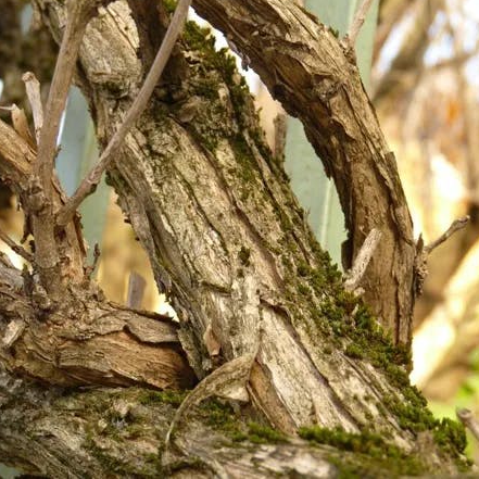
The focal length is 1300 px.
> Before I do anything, I need to know how wide the thin branch located at [34, 101] is. (Unit: inches)
0.3 in
> Checking: how far is the thin branch located at [34, 101] from my camera right now?
(1) 48.8 in (2) 25.9 in
(2) 25.9 in
> Please estimate the real-world length of the thin branch located at [34, 101], taking its longest visible dimension.
(1) 1.5 in (2) 0.7 in
(1) 1.5 in
